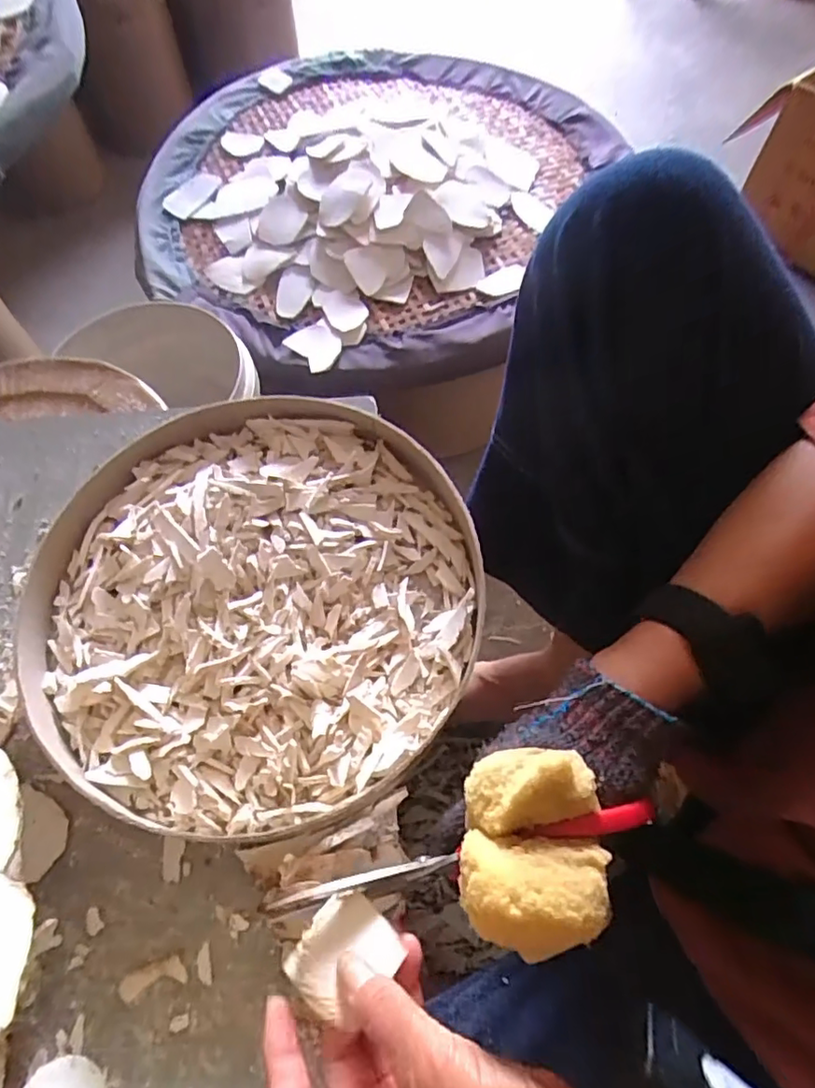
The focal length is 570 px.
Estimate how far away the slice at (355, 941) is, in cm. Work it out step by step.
Endpoints: (297, 995), (388, 921)
Real size ≈ 5.5 cm
Size in pixels = √((388 − 297)² + (995 − 921)²) = 117 px
Depth = focal length × real size / size in pixels = 570 × 5.5 / 117 = 26.8 cm
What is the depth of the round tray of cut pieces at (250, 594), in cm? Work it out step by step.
Endpoints: (15, 626), (483, 626)
Real size ≈ 32.5 cm
Size in pixels = 483 − 15 = 468 px
Depth = focal length × real size / size in pixels = 570 × 32.5 / 468 = 39.6 cm
